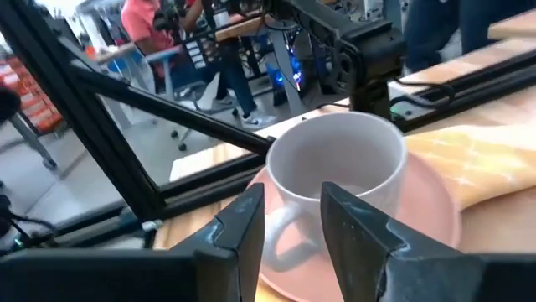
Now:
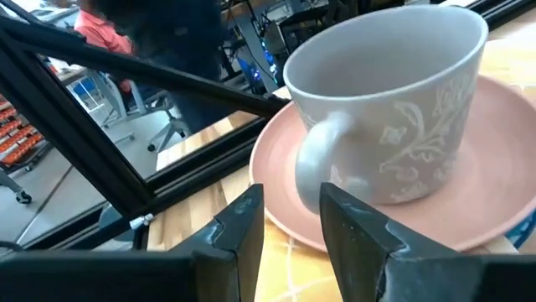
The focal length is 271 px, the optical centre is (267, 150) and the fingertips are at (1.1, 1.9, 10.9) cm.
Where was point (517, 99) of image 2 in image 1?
[442, 190]
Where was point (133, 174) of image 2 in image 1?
[147, 182]
